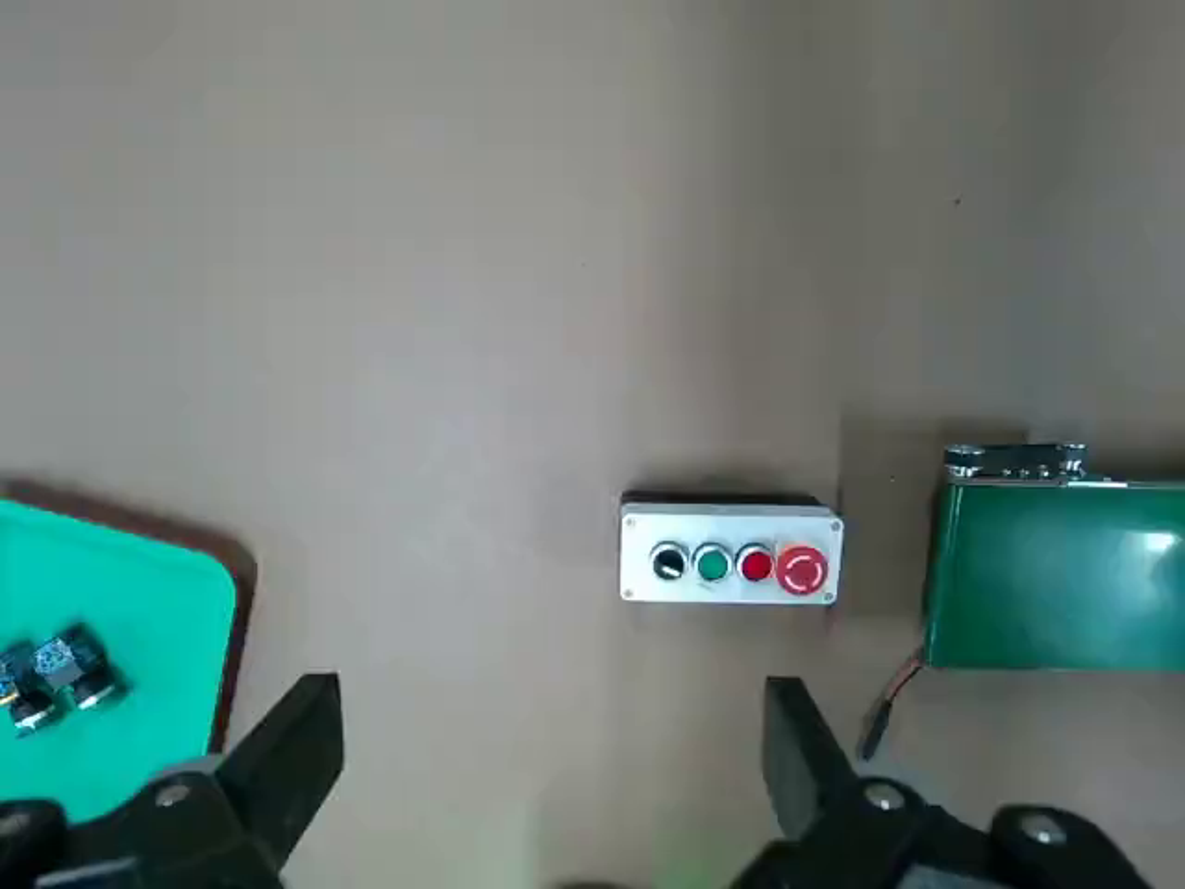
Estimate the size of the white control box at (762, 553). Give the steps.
Real size: about 16.8 cm
Edges: (621, 552), (839, 555)
Apparent size = sqrt((839 - 621)^2 + (555 - 552)^2) = 218 px
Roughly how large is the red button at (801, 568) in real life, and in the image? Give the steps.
Real size: about 3.8 cm
Edges: (801, 545), (801, 595)
Apparent size = 595 - 545 = 50 px
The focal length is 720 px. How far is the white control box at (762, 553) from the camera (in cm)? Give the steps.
Depth = focal length * real size / apparent size = 720 * 16.8 / 218 = 55.5 cm
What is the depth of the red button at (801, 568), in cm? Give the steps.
Depth = focal length * real size / apparent size = 720 * 3.8 / 50 = 54.7 cm
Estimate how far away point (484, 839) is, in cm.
68.6
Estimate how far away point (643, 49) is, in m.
0.542
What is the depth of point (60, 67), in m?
0.550
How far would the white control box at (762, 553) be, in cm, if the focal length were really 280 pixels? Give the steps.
Depth = focal length * real size / apparent size = 280 * 16.8 / 218 = 21.6 cm
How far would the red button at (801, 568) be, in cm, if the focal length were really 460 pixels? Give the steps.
Depth = focal length * real size / apparent size = 460 * 3.8 / 50 = 35.0 cm
